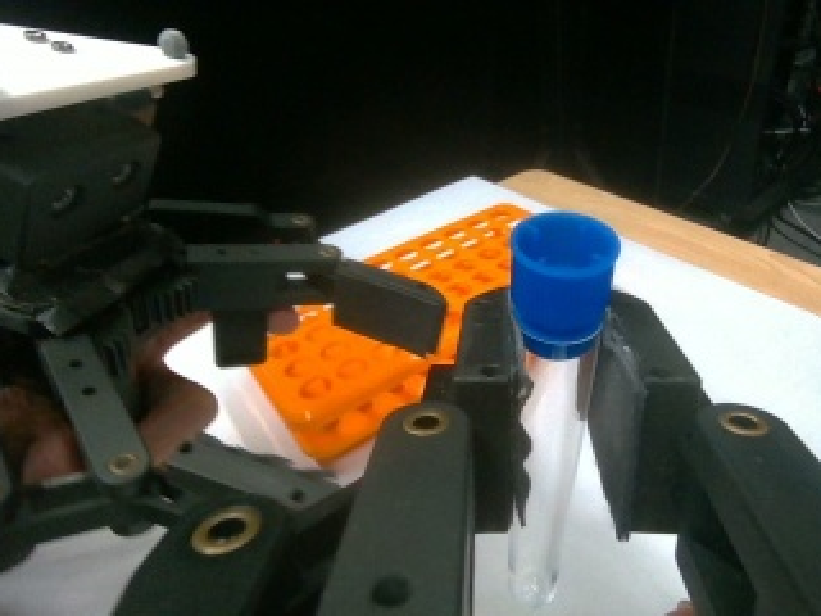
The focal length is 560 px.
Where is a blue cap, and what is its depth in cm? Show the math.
Position in the image: (563, 242)
Edge pixels: (565, 214), (565, 358)
Apparent span = 358 - 214 = 144 px
Real span ~ 1.9 cm
Depth = focal length * real span / apparent span = 560 * 1.9 / 144 = 7.4 cm
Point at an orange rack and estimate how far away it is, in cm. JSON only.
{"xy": [337, 378], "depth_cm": 30.9}
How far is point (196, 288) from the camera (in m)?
0.17
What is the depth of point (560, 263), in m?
0.07
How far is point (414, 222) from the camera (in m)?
0.57
